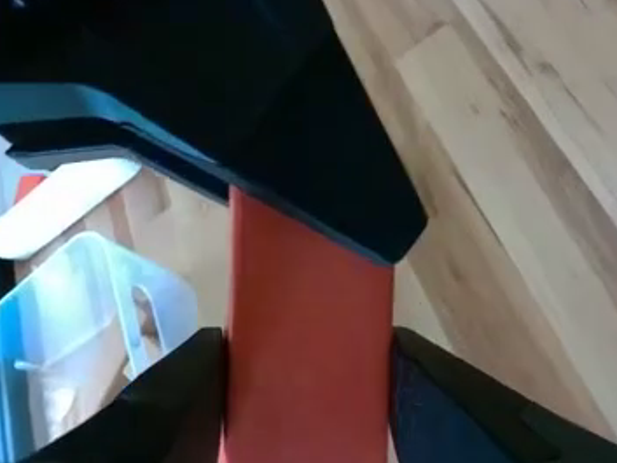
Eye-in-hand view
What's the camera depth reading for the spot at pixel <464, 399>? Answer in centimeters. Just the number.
7.7
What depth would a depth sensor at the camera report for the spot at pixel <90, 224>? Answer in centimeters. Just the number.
45.3
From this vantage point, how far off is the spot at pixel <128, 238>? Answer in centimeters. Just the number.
42.3
